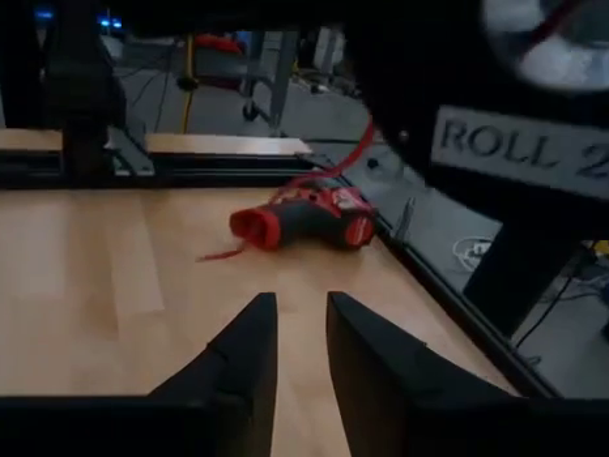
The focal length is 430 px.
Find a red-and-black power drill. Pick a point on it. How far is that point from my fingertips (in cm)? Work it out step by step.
Where the fingertips would meet: at (302, 309), depth ≈ 10.9 cm
Red-and-black power drill: at (323, 210), depth ≈ 51.1 cm
Ahead = object depth - fingertip depth = 51.1 - 10.9 = 40.2 cm
Right of the fingertips ≈ 6.4 cm
Down from the fingertips ≈ -5.0 cm
Total distance = sqrt(ahead^2 + right^2 + down^2) = sqrt(40.2^2 + 6.4^2 + (-5.0)^2) = 41.0 cm
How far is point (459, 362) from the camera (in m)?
0.411
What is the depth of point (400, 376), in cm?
6.2
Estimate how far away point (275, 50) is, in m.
2.948
